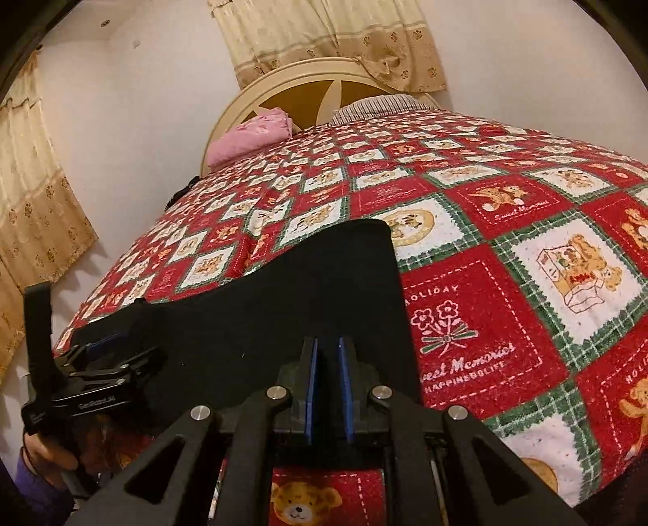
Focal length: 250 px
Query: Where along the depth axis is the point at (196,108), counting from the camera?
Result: Roughly 140.2 cm.
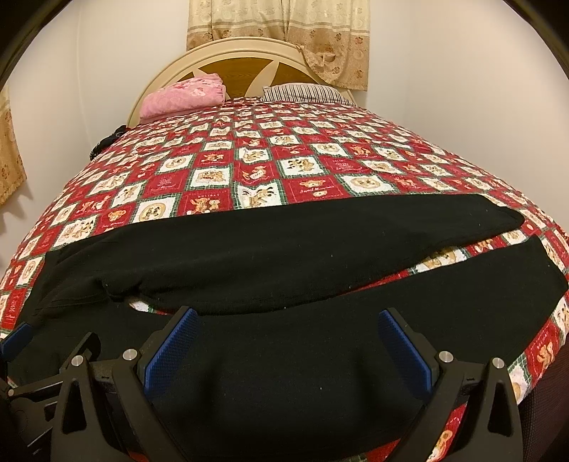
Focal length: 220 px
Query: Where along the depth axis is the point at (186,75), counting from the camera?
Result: Roughly 116.4 cm.
